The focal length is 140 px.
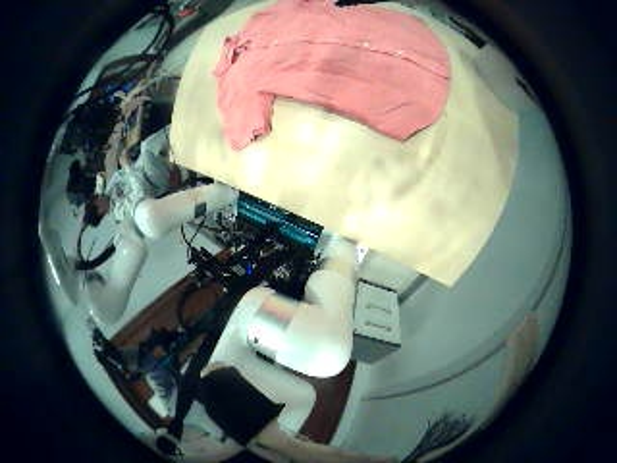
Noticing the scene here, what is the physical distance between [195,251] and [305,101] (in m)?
0.403

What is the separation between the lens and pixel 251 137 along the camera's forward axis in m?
0.329

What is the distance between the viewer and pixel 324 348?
136 mm

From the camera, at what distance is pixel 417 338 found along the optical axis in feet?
2.180

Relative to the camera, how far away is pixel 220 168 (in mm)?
419

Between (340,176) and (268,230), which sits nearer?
(340,176)

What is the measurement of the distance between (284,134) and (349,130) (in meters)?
0.150

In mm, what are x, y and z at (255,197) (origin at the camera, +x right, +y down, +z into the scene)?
(-165, -101, 477)

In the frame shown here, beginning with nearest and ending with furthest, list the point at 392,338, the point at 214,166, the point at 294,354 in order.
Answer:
the point at 294,354 < the point at 214,166 < the point at 392,338

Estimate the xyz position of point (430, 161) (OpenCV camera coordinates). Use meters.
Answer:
(0.254, -0.132, 0.214)

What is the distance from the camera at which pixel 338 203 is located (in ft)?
1.078

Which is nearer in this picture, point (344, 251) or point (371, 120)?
point (371, 120)

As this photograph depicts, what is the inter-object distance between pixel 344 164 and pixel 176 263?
1.988m

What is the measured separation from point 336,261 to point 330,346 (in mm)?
167

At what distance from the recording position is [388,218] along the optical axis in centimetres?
29.7

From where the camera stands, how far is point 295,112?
0.275 meters

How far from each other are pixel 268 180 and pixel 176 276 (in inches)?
65.79

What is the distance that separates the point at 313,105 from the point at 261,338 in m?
0.418

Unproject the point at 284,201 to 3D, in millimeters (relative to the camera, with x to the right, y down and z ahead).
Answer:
(-52, -68, 380)

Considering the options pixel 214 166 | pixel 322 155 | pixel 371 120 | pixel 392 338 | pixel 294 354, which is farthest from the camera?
pixel 392 338

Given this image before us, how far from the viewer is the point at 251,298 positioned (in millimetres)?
183

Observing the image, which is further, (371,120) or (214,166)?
(214,166)

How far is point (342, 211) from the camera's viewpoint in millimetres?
332
